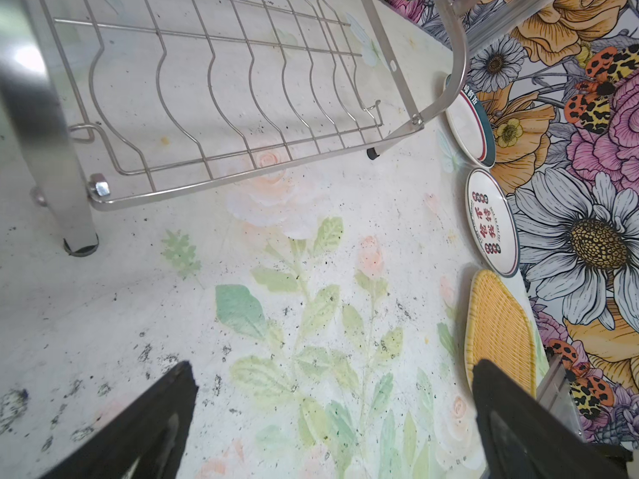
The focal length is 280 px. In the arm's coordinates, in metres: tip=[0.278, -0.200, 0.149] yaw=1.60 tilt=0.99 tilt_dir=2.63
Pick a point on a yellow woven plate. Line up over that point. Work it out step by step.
Yellow woven plate: pixel (498, 341)
Where the gripper would land: (211, 349)
Error right in the image ≈ 0.425 m
Error up in the image ≈ -0.009 m (measured in the arm's xy plane; from this camera angle, the point appears above the landing spot)
Image right, in the arm's axes = (cos(yaw), sin(yaw)) = (cos(1.60), sin(1.60)) = (-0.029, 1.000)
Image up, in the arm's axes = (-sin(yaw), cos(yaw)) = (-1.000, -0.029)
Move = error right × image right + error up × image up = 0.425 × (-0.029, 1.000) + (-0.009) × (-1.000, -0.029) = (-0.003, 0.425) m
Goal = tip + move = (0.278, -0.200) + (-0.003, 0.425) = (0.275, 0.225) m
Length of the move = √((-0.003)² + 0.425²) = 0.425 m
Lined up before moving (within 0.02 m)? 0.425 ≥ 0.02, so no
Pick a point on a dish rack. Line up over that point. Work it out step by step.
Dish rack: pixel (304, 120)
Where the gripper would land: (211, 349)
Error right in the image ≈ 0.071 m
Error up in the image ≈ 0.219 m
Image right, in the arm's axes = (cos(yaw), sin(yaw)) = (cos(1.60), sin(1.60)) = (-0.029, 1.000)
Image up, in the arm's axes = (-sin(yaw), cos(yaw)) = (-1.000, -0.029)
Move = error right × image right + error up × image up = 0.071 × (-0.029, 1.000) + 0.219 × (-1.000, -0.029) = (-0.221, 0.065) m
Goal = tip + move = (0.278, -0.200) + (-0.221, 0.065) = (0.057, -0.135) m
Length of the move = √((-0.221)² + 0.065²) = 0.230 m
Lined up before moving (within 0.02 m)? 0.230 ≥ 0.02, so no
